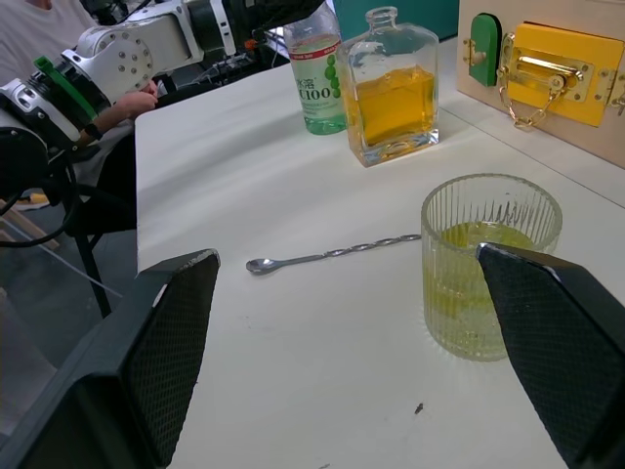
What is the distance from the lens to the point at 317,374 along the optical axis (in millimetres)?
249

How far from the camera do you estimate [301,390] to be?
0.24 m

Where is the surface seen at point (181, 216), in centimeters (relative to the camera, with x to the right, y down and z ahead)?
(-14.1, -1.8, 41.7)

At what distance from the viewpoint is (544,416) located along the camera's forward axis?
0.252 feet

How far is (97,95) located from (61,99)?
30 mm

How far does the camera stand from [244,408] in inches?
9.44

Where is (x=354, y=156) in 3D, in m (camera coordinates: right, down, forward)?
(0.051, -0.087, 0.439)

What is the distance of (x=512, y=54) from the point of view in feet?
1.24

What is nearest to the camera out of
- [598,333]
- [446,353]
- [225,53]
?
[598,333]

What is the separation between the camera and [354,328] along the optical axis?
27.0 cm

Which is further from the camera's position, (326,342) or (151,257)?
(151,257)

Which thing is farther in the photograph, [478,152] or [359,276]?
[478,152]

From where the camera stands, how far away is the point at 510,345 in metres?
0.09

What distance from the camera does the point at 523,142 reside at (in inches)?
15.27

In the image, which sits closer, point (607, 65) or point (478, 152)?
point (607, 65)

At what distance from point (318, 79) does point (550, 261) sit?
40.7cm

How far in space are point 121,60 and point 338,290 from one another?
0.956 ft

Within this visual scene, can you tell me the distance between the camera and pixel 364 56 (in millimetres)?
361

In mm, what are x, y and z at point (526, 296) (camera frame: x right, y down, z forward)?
(47, 14, 81)

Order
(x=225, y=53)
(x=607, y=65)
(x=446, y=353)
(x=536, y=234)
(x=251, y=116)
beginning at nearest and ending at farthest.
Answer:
(x=536, y=234), (x=446, y=353), (x=607, y=65), (x=225, y=53), (x=251, y=116)

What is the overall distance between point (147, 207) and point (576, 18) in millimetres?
456

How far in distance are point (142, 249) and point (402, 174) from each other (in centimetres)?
27.7
